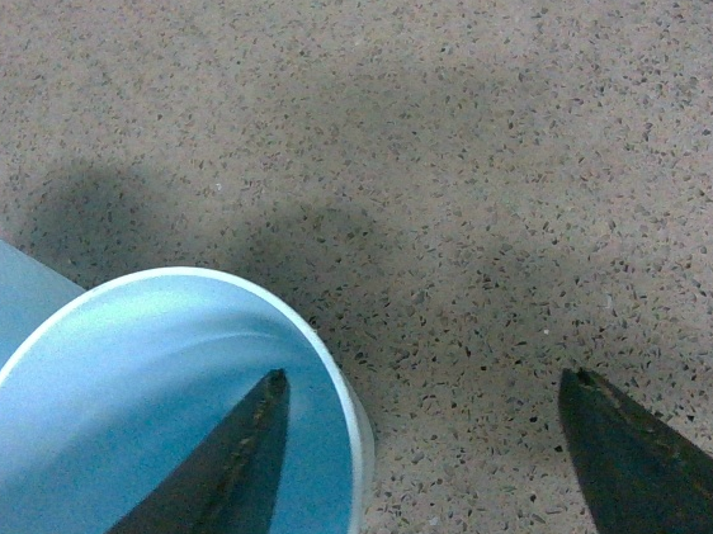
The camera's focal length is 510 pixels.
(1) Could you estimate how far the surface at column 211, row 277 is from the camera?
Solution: 3.9 inches
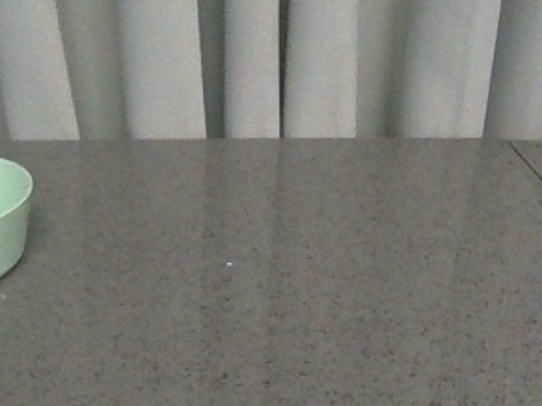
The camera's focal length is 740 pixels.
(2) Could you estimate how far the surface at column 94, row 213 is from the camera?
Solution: 19.8 inches
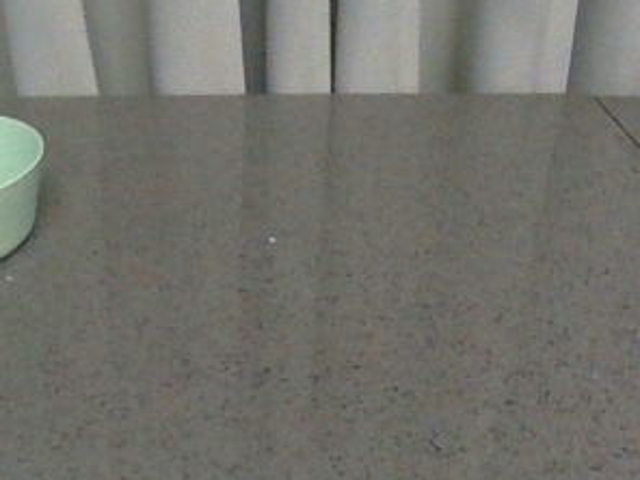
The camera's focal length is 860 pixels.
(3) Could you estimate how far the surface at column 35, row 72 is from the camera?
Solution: 24.1 inches
